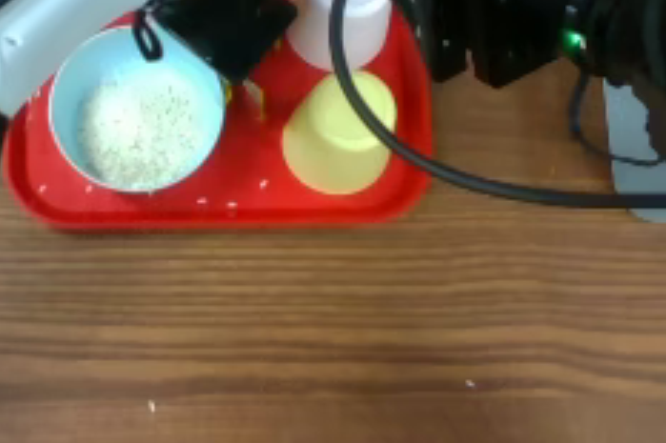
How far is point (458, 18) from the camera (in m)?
0.648
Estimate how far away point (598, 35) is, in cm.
59.7
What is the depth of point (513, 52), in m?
0.644
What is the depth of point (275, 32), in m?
0.839
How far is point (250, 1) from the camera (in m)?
0.823
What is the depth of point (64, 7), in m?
0.565
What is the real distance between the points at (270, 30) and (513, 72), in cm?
22.0
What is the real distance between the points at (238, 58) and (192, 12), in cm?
4.4
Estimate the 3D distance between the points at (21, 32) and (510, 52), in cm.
25.1
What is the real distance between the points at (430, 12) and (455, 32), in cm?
1.9
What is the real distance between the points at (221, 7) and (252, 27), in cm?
2.9
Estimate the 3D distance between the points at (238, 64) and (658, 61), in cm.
34.5
